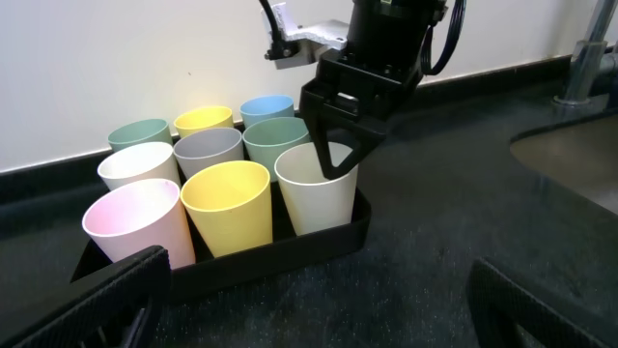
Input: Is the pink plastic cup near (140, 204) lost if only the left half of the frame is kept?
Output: No.
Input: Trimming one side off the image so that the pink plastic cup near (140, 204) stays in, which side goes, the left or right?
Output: Right.
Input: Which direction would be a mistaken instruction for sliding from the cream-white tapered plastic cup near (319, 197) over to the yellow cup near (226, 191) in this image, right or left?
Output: Right.
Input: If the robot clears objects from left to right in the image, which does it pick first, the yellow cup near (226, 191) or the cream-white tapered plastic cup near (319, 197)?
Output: The yellow cup.
